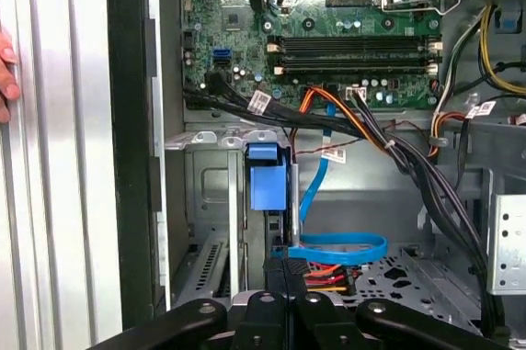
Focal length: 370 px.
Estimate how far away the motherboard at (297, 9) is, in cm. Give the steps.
Physical span: about 23.5 cm
Edge pixels: (182, 9), (439, 9)
Apparent span = 439 - 182 = 257 px
Depth = focal length * physical span / apparent span = 370 * 23.5 / 257 = 33.8 cm
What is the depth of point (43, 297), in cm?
39.4
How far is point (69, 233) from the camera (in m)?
0.388
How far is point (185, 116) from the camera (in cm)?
36.2
